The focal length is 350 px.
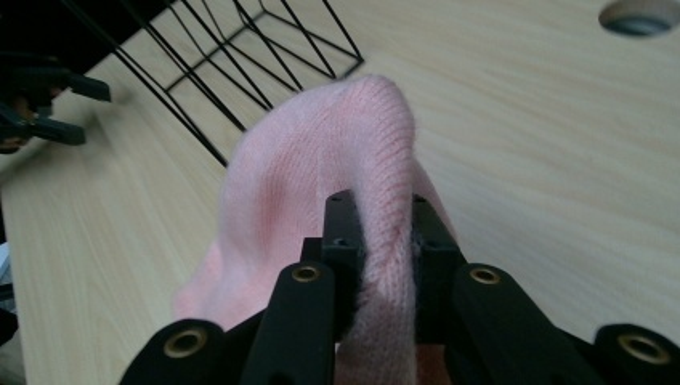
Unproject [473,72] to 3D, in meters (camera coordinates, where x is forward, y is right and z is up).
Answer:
(0.282, 0.109, 0.097)

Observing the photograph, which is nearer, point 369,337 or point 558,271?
point 369,337

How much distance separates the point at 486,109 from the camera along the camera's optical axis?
26.0cm

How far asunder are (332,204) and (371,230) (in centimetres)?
1.8

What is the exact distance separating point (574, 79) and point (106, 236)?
41.3 centimetres

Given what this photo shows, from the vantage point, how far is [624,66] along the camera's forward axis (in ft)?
0.794

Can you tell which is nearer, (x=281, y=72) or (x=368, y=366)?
(x=368, y=366)

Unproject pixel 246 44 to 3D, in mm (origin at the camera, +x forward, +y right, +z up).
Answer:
(408, -110, 174)

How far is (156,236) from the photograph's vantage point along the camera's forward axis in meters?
0.303

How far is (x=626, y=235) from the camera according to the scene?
0.625ft

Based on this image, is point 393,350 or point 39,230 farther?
point 39,230

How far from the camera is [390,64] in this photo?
1.038 ft

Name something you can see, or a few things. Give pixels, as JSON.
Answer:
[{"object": "hat", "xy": [321, 175]}, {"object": "rack", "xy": [239, 55]}]

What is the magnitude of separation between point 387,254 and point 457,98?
0.231 meters

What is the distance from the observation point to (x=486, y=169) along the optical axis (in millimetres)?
236

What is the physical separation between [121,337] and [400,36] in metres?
0.350

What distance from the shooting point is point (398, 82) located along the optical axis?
30.2 centimetres

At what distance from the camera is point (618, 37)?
256mm
